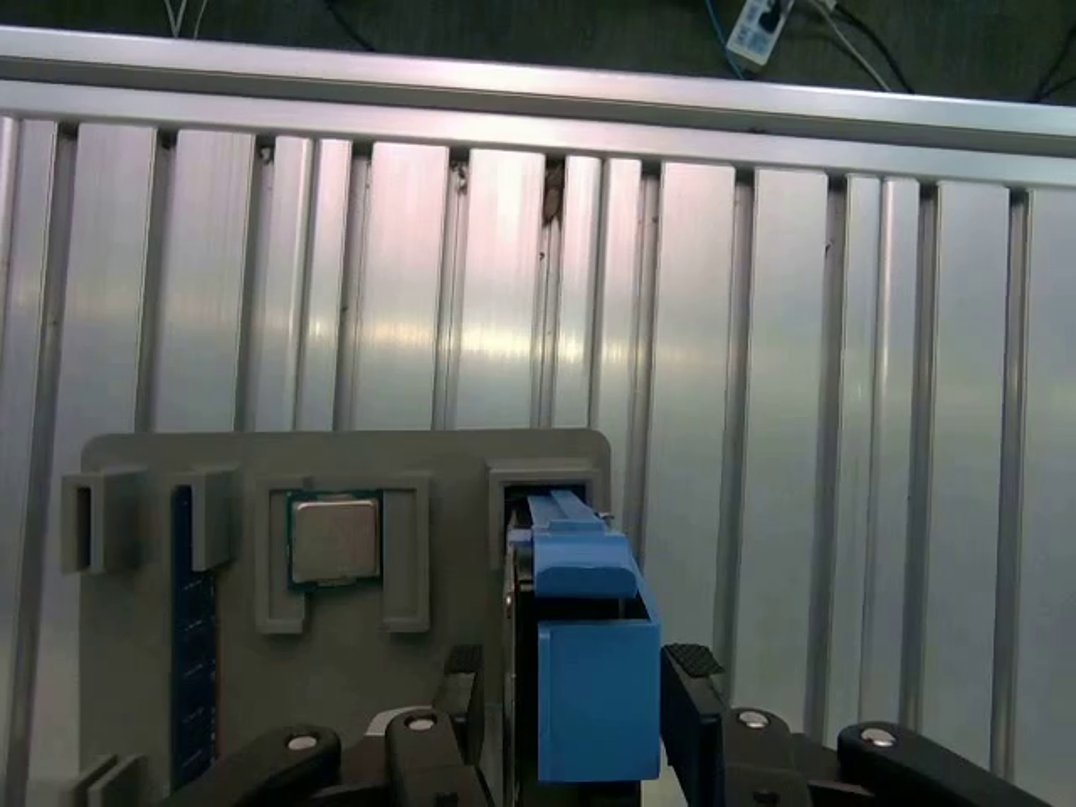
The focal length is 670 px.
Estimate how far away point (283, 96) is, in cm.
27.8
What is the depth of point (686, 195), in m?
0.278
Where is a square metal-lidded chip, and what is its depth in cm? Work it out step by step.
Location: (333, 525)
Opposite edges: (290, 540), (379, 540)
Size in pixels = 379 - 290 = 89 px
True size: about 3.2 cm
Depth = focal length * true size / size in pixels = 670 * 3.2 / 89 = 24.1 cm
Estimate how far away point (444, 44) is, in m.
1.118
